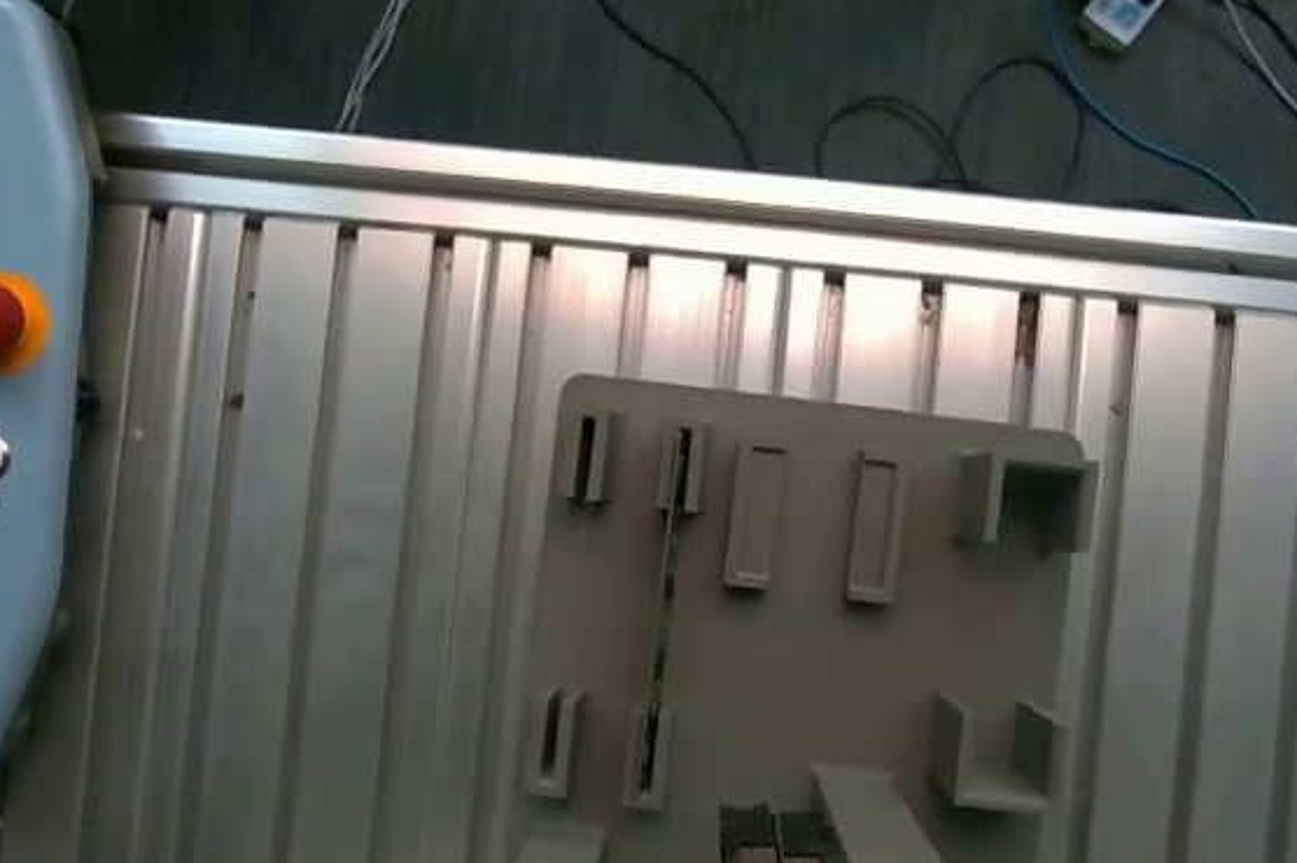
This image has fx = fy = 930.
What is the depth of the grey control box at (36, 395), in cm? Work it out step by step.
Real span ≈ 24.6 cm
Edges: (36, 5), (36, 665)
Span in pixels = 665 - 5 = 660 px
Distance from the camera = focal length × real span / span in pixels = 930 × 24.6 / 660 = 34.7 cm
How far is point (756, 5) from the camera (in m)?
1.209
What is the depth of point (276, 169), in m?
0.378
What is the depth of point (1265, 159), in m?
1.203
